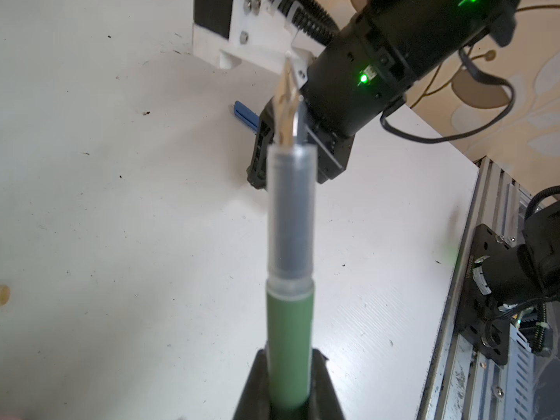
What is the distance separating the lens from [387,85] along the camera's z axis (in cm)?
16.0

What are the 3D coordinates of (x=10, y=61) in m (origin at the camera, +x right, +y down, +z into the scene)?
(-0.284, -0.146, 0.290)

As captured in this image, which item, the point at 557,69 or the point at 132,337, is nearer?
the point at 132,337

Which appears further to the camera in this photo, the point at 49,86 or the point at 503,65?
the point at 503,65

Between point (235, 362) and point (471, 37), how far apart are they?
26.6cm

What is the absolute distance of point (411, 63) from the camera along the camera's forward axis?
0.151 meters

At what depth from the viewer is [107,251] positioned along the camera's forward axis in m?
0.232

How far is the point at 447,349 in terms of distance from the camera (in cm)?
29.2

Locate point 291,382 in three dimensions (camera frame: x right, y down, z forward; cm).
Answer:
(0.3, 4.2, 6.6)

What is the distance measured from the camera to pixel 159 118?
317 mm

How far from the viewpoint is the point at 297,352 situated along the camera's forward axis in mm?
64

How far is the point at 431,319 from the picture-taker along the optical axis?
30.8cm

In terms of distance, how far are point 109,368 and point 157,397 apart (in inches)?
1.62

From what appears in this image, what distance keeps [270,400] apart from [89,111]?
33.5 centimetres

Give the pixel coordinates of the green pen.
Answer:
(288, 322)

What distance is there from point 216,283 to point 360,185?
24.0 centimetres

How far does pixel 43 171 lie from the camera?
247mm

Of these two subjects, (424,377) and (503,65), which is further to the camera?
(503,65)
